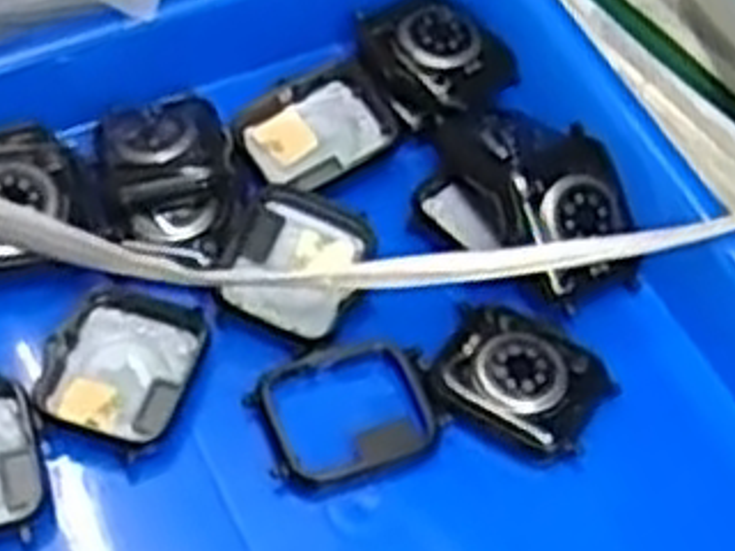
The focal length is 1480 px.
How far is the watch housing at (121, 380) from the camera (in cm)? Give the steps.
Opposite edges: (145, 293), (92, 438)
Real size ≈ 4.0 cm
Size in pixels = sqrt((145 - 92)^2 + (438 - 293)^2) = 154 px
Depth = focal length * real size / size in pixels = 1480 * 4.0 / 154 = 38.4 cm
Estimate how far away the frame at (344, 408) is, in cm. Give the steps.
Opposite edges: (265, 438), (426, 378)
Real size ≈ 4.5 cm
Size in pixels = sqrt((426 - 265)^2 + (438 - 378)^2) = 172 px
Depth = focal length * real size / size in pixels = 1480 * 4.5 / 172 = 38.7 cm
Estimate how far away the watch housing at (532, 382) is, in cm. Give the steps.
Opposite edges: (447, 339), (586, 428)
Real size ≈ 4.4 cm
Size in pixels = sqrt((586 - 447)^2 + (428 - 339)^2) = 165 px
Depth = focal length * real size / size in pixels = 1480 * 4.4 / 165 = 39.5 cm
